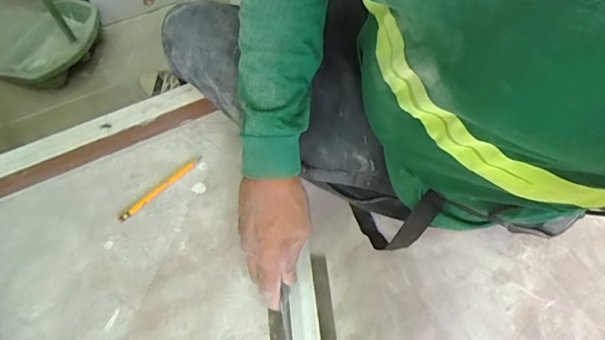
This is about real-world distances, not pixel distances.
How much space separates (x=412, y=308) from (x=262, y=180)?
10.33 inches

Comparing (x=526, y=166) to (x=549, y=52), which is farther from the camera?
(x=526, y=166)

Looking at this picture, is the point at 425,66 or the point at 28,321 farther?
the point at 28,321

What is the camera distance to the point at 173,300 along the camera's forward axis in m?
0.511

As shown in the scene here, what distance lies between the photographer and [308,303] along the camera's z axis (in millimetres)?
493

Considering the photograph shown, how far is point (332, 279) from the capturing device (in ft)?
1.732

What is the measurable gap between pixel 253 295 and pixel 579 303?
0.427 m

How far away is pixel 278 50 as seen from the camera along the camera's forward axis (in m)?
0.400

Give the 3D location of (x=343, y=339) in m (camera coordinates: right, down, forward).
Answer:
(0.051, 0.209, 0.494)

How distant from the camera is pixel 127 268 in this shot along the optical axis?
52.8 cm

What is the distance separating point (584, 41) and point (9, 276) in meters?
0.629

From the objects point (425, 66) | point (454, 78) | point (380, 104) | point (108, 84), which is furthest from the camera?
point (108, 84)

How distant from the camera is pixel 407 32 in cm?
30.6

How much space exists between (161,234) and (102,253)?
77mm

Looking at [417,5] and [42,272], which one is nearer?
[417,5]

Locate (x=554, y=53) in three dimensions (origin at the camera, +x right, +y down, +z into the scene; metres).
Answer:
(0.107, -0.050, 0.171)

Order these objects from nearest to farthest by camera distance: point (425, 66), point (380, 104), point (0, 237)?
point (425, 66)
point (380, 104)
point (0, 237)

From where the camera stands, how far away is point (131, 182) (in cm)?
58.5

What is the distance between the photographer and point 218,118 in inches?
25.48

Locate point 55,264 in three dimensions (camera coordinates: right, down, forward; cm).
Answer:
(-31.9, 12.3, 52.8)

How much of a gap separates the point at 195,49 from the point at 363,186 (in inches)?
11.21

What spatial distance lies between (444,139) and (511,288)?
0.331 m

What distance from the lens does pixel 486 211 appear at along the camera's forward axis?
0.392 meters
